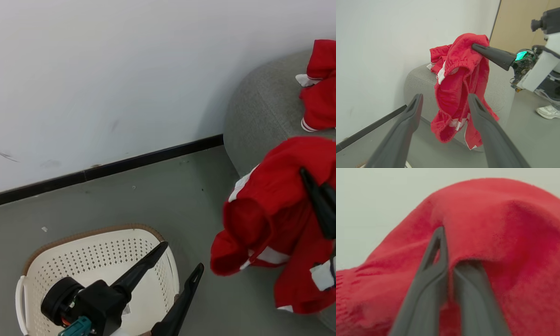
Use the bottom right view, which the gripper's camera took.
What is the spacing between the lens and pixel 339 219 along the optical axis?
2.031 feet

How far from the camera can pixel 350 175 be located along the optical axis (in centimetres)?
54.9

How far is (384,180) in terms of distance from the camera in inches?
21.56

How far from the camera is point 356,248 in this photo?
2.184ft

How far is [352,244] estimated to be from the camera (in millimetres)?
658

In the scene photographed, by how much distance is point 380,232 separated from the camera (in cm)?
62.7

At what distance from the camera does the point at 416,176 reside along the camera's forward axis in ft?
1.750
